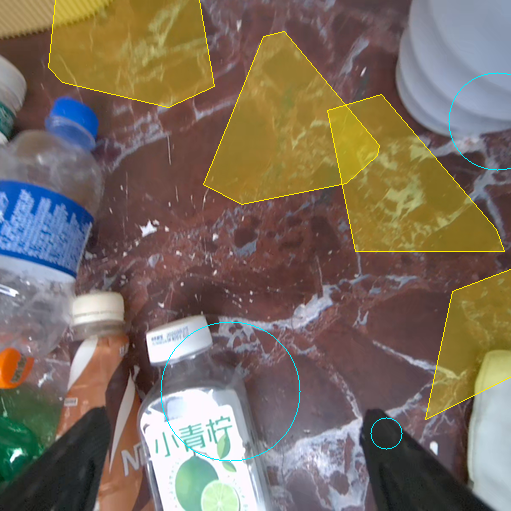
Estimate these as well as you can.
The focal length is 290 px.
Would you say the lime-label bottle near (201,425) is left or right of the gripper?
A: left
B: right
A
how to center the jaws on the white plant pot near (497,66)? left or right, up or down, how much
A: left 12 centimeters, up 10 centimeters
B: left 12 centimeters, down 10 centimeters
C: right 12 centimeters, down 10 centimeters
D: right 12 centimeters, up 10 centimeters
D
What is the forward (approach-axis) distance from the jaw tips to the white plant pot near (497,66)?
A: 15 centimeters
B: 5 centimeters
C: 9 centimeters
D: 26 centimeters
C
